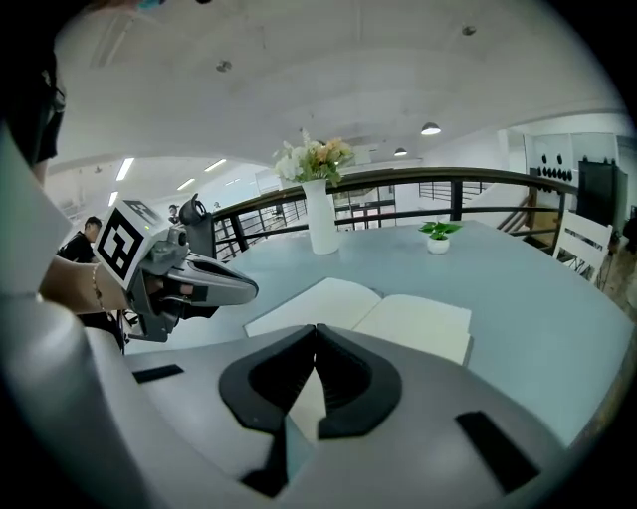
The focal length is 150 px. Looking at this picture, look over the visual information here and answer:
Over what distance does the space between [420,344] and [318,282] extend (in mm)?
246

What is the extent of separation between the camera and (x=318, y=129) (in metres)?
3.67

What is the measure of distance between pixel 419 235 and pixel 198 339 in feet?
2.35

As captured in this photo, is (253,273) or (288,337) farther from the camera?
(253,273)

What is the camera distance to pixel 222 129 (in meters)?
2.18

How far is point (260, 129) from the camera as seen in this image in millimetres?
3044

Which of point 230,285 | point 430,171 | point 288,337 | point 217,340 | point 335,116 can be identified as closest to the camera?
point 288,337

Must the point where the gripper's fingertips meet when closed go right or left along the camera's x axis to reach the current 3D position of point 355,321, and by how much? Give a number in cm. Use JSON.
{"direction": "right", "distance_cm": 6.6}

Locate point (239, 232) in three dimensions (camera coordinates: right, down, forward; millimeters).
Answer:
(-580, -142, 1021)

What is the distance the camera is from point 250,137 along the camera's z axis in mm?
2913

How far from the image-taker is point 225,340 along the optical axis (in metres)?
0.22

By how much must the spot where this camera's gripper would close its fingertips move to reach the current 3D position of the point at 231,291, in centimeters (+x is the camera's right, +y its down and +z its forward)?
(-9.3, -0.7, 4.8)

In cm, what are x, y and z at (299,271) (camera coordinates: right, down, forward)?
(-5.6, 5.8, 42.3)

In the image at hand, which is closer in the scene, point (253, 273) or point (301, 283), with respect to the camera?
point (301, 283)

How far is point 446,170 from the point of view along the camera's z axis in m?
0.58

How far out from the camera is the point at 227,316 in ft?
0.94

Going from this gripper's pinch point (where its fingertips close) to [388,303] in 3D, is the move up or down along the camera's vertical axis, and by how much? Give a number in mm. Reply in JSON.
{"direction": "down", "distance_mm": 36}

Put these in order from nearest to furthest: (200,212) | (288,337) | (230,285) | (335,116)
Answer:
(288,337) < (230,285) < (200,212) < (335,116)

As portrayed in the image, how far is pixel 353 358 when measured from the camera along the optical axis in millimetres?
66

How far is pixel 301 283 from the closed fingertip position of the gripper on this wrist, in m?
0.26

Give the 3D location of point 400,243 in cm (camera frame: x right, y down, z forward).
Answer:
(27.7, -2.9, 47.5)

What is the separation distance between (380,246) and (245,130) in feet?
13.14

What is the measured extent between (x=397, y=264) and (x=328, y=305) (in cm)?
21.0

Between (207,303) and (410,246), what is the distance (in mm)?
519

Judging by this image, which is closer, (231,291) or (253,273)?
(231,291)

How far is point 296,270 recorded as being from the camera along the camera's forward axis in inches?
17.08

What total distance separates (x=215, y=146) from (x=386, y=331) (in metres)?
3.65
